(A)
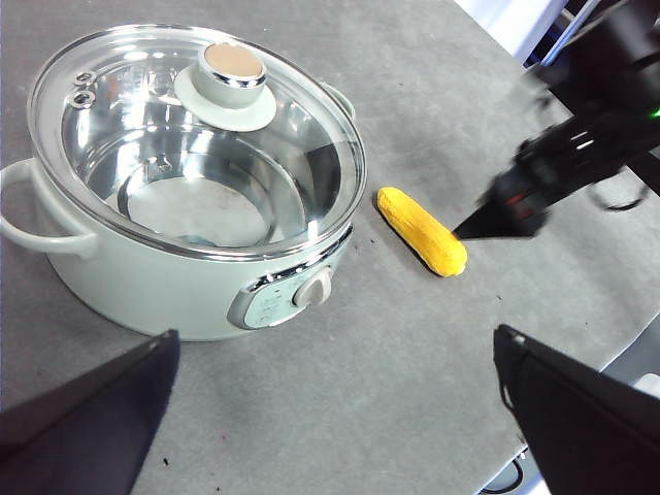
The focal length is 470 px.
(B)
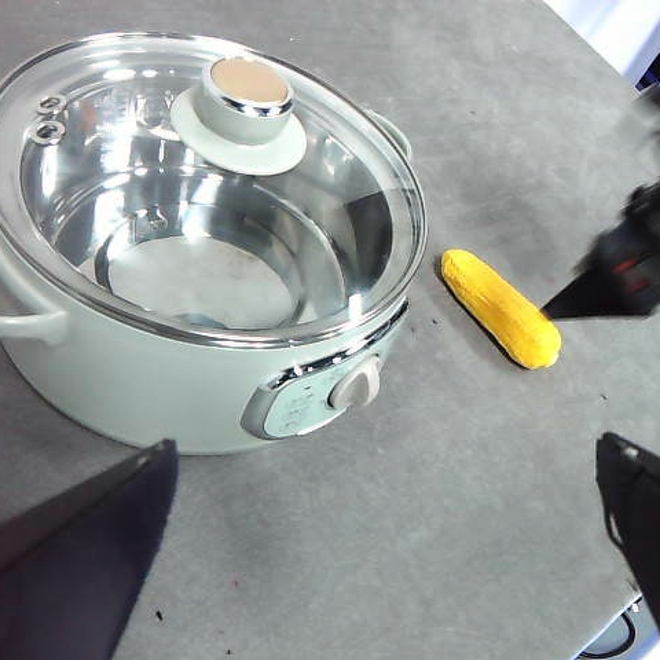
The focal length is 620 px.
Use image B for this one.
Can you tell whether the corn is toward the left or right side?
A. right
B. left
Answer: A.
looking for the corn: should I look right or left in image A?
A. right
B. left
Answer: A.
